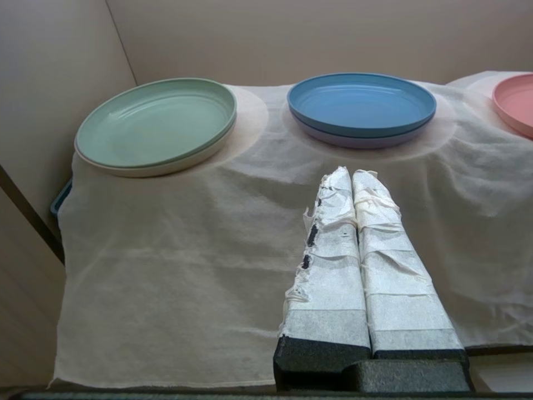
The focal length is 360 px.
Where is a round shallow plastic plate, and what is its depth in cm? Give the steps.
Location: (366, 106)
Endpoints: (289, 105), (436, 105)
Apparent span = 436 - 289 = 147 px
Real span ≈ 19.3 cm
Distance = focal length * real span / apparent span = 360 * 19.3 / 147 = 47.3 cm
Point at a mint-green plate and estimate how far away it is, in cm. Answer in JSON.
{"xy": [166, 118], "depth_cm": 48.2}
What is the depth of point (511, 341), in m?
0.511
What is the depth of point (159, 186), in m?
0.398
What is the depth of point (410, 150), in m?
0.432
